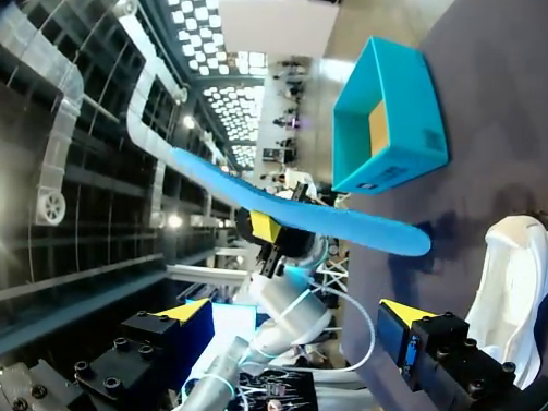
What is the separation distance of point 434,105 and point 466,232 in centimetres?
26.5

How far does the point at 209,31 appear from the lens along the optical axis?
4819 mm

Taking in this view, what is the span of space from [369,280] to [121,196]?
6293mm

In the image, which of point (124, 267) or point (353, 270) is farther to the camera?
point (124, 267)

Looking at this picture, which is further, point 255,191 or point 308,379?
point 308,379

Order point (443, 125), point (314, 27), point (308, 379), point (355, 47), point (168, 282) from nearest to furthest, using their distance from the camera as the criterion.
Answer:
point (443, 125) → point (308, 379) → point (355, 47) → point (314, 27) → point (168, 282)

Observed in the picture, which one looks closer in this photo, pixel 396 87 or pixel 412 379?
pixel 412 379

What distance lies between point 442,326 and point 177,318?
0.102 metres

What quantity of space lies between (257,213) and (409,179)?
0.430 m

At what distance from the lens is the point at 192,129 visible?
7.511 meters

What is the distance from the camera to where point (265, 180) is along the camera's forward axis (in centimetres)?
766.4

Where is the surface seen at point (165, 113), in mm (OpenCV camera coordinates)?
(-3411, -2846, 6149)

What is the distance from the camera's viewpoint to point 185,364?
0.235 ft

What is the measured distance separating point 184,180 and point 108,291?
4421 millimetres

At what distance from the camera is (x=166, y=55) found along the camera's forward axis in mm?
5220

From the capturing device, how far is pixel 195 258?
24.873 ft

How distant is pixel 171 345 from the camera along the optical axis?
0.066m

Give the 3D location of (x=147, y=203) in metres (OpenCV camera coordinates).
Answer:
(-3.803, -0.117, 6.153)

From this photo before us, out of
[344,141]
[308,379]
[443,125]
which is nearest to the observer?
[443,125]

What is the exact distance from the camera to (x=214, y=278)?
666.3 centimetres

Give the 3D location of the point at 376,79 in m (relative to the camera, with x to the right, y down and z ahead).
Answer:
(0.274, -0.360, 0.524)

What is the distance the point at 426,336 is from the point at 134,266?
7096 mm

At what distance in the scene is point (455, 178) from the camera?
320 mm
